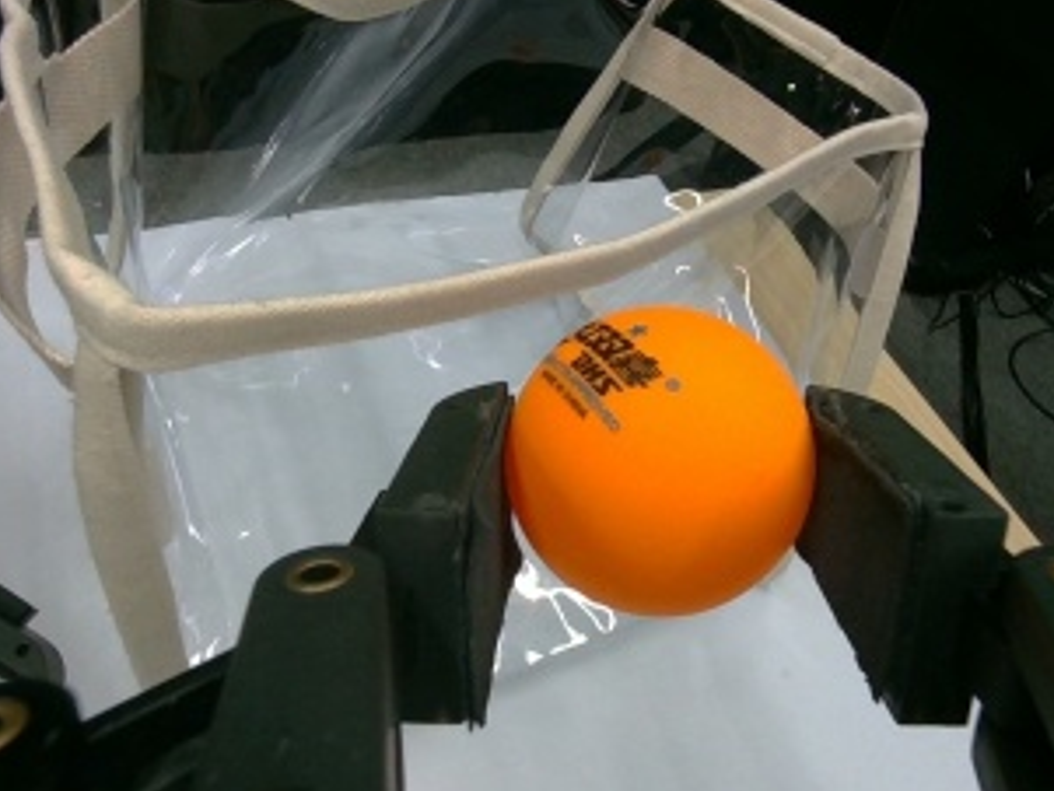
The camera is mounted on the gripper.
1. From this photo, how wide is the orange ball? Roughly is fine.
roughly 3 centimetres
